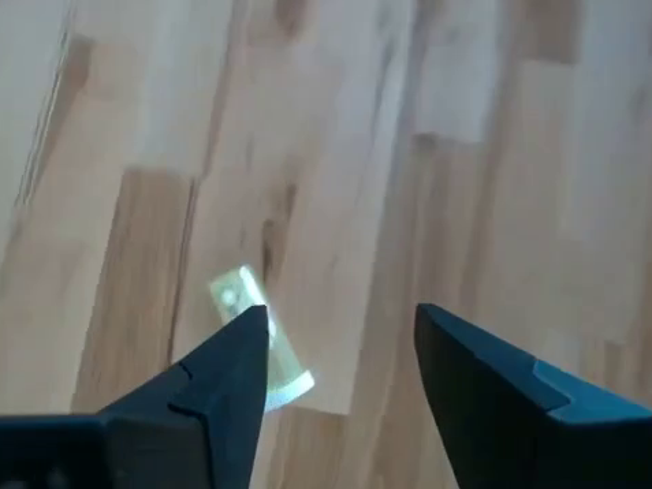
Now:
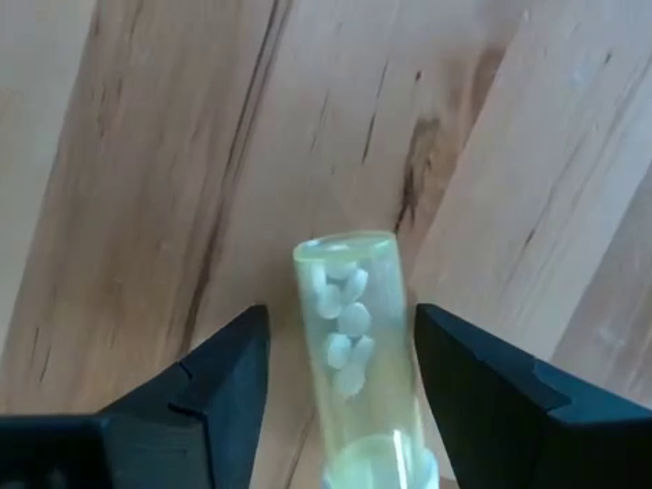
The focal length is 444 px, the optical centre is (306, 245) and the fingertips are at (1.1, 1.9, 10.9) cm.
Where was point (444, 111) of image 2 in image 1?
[275, 215]
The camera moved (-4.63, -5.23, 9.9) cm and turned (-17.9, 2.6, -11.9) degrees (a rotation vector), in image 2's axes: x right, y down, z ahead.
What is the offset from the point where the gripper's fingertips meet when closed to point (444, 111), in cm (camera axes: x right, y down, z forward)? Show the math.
Same point in image 1: (275, 215)
Lens distortion: small
With the camera's turn undone = (275, 215) rotated by (17.9, -2.6, 11.9) degrees = (274, 60)
Disparity in x = 274 - 444 = -170 px
Pixels from centre = 274 - 306 = -32 px
Depth = (focal length · move right - pixels from centre · move ahead) / disparity = (444 · (-4.63) - (-32) · 9.9) / (-170) = (-2055.72 - (-316.8)) / (-170) = -1738.92 / (-170) = 10.2 cm
Right of the camera = (x - centre x) · depth / focal length = (444 - 306) · 10.2 / 444 = 3.2 cm
Down from the camera = (y - centre y) · depth / focal length = (111 - 245) · 10.2 / 444 = -3.1 cm
Offset = (right, down, depth) - fingertips = (3.2, -3.1, 10.2) - (1.1, 1.9, 10.9) = (2.1, -5.0, -0.7) cm
Would the fingertips close on that exact spot? no
